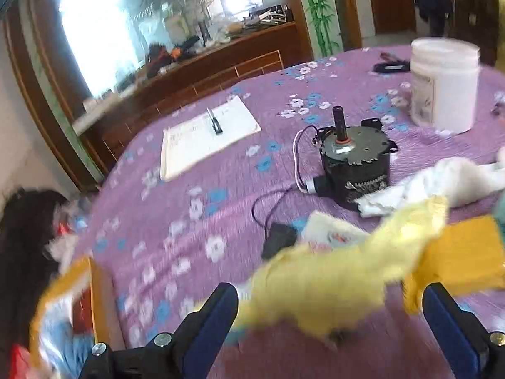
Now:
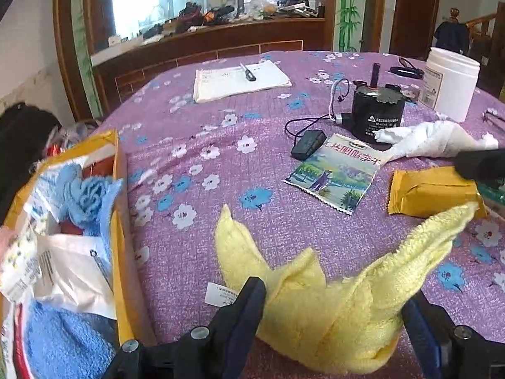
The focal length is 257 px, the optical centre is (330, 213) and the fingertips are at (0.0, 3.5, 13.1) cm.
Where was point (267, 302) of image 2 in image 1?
out of view
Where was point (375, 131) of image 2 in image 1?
[358, 199]
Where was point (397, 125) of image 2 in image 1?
[385, 185]
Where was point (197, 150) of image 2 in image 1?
[167, 266]
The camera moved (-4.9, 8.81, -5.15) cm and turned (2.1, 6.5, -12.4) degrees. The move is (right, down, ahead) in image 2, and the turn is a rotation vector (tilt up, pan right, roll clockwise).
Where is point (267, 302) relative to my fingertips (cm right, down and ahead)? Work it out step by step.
In image 1: out of view, so can't triangulate
Estimated depth: about 11.1 cm
Right of the camera: about -2.9 cm
Down from the camera: about 4.1 cm
Offset = (right, down, depth) - fingertips = (-2.9, 4.1, 11.1) - (0.0, 3.5, 13.1) = (-2.9, 0.6, -2.0) cm
Is that point where the fingertips would close? maybe
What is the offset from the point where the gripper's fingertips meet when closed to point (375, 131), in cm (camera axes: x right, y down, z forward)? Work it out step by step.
In image 1: (358, 199)
Lens distortion: small
With the camera's turn undone = (358, 199) rotated by (-2.1, -6.5, 12.4) degrees = (330, 212)
Shift in y = 212 - 131 = 81 px
Pixels from centre = 212 - 213 = -1 px
Depth = (focal length * move down - pixels from centre * move ahead) / shift = (257 * 8.81 - (-1) * (-5.15)) / 81 = (2264.17 - 5.15) / 81 = 2259.02 / 81 = 27.9 cm
Right of the camera: about 5.2 cm
Down from the camera: about -9.4 cm
Offset = (right, down, depth) - fingertips = (5.2, -9.4, 27.9) - (0.0, 3.5, 13.1) = (5.2, -12.9, 14.8) cm
Is that point where the fingertips would close? no
